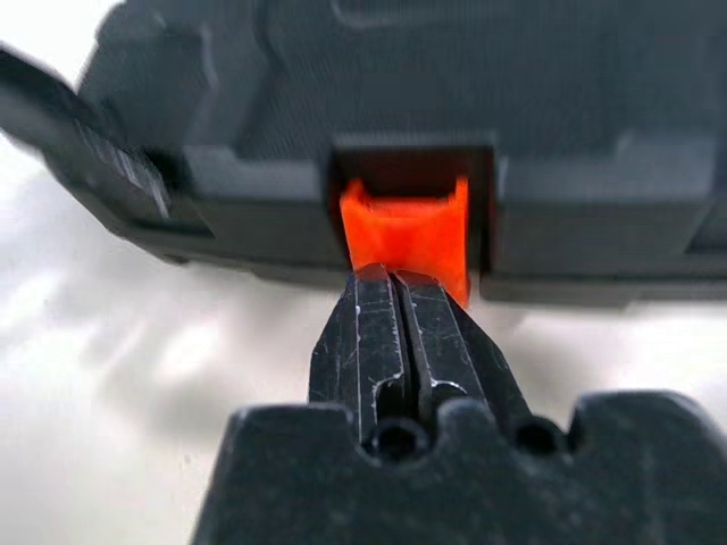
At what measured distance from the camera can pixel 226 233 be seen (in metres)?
0.111

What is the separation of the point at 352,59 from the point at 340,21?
1.3 centimetres

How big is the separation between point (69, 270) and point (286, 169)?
0.415ft

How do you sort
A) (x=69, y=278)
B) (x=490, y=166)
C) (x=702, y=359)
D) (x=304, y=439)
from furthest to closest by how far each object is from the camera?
1. (x=69, y=278)
2. (x=702, y=359)
3. (x=490, y=166)
4. (x=304, y=439)

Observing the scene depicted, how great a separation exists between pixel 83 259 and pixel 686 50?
7.54 inches

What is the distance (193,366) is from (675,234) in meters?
0.131

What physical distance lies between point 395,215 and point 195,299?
8.6cm

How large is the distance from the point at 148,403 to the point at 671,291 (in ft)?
0.476

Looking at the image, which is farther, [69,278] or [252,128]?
[69,278]

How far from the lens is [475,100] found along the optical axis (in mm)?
86

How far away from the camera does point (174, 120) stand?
0.102 meters

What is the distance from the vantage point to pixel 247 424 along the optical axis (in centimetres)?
5.7

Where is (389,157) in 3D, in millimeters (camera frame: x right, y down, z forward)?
(6, -22, 88)

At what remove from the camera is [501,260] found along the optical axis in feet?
0.311

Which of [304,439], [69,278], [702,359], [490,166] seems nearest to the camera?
[304,439]

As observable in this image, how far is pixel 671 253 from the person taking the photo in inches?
3.40

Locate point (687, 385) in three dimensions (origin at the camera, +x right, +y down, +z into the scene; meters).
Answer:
(0.077, 0.027, 0.104)

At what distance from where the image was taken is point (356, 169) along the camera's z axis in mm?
93

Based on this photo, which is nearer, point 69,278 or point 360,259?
point 360,259

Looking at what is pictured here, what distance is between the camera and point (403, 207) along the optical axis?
100mm

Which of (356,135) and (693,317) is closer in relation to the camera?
(356,135)

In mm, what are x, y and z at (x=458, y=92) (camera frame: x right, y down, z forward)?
(19, -35, 87)

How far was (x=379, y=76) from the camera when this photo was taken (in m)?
0.093
